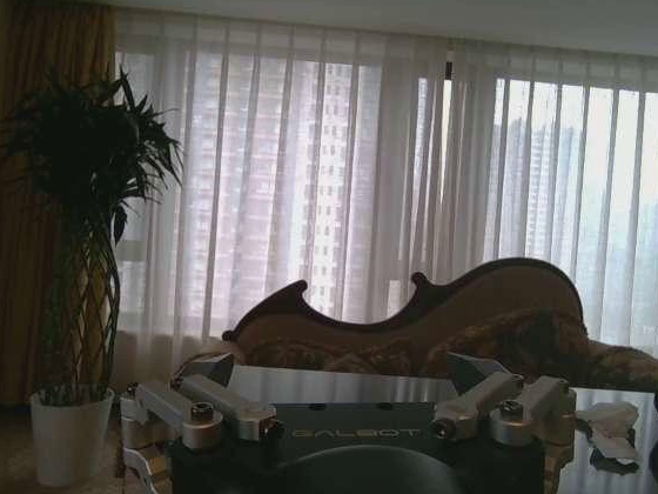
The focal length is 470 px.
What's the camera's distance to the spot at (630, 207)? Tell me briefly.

Somewhere near 9.4 feet.

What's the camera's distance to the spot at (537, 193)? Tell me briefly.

Somewhere near 9.4 feet.

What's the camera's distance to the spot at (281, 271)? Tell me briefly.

Somewhere near 8.9 feet.

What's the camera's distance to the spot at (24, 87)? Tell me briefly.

Somewhere near 8.0 feet.

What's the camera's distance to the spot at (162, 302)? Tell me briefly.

Somewhere near 8.8 feet.

